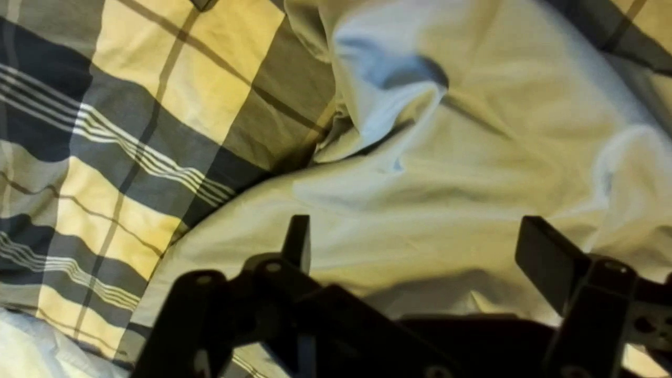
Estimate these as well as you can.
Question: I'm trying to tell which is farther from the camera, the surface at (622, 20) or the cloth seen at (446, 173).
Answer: The cloth seen at (446, 173).

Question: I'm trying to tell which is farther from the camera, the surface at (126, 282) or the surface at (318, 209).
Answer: The surface at (126, 282).

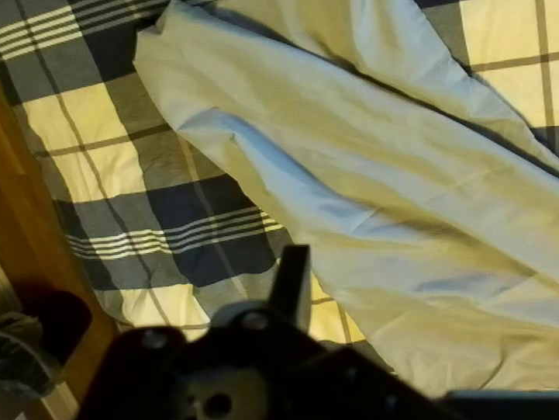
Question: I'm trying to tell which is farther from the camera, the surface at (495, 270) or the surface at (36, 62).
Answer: The surface at (36, 62).

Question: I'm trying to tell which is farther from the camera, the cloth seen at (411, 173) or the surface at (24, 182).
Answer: The surface at (24, 182).

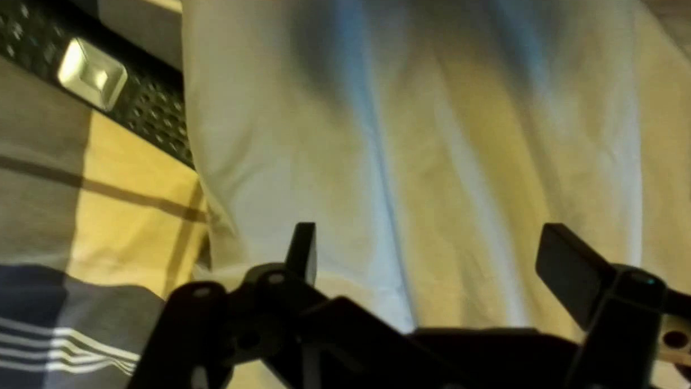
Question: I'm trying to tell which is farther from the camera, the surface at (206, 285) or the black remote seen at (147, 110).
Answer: The black remote seen at (147, 110).

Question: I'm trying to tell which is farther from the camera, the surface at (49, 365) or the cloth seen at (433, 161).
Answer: The surface at (49, 365).

